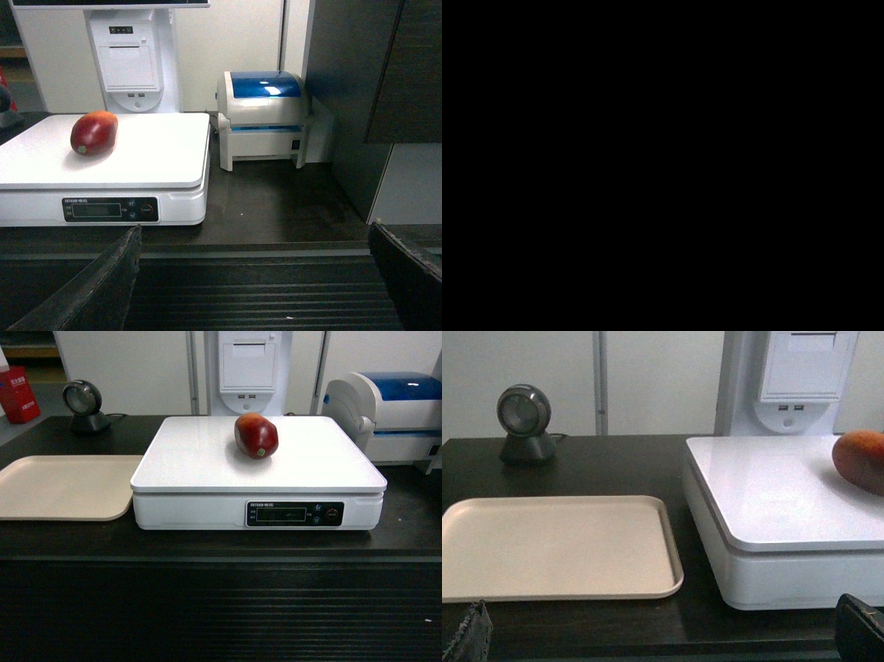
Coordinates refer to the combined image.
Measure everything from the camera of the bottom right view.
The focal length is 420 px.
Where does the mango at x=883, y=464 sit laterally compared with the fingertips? 9.6 inches right.
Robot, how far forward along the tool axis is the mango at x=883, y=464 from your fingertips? 11.9 inches.
